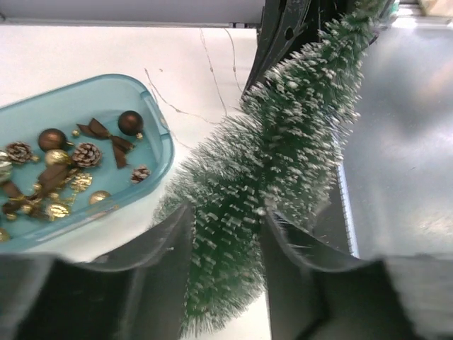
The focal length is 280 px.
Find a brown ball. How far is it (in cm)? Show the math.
Location: (129, 120)
Endpoints: (118, 123), (143, 123)
Size in the image = 143 - 118 = 25 px
Physical size ≈ 4.4 cm
Depth = focal length · physical size / size in the image = 280 · 4.4 / 25 = 49.3 cm
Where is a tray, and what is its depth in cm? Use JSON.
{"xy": [101, 97], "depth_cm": 52.3}
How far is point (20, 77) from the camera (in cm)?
60.9
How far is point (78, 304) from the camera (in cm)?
4.1
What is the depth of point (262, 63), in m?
0.244
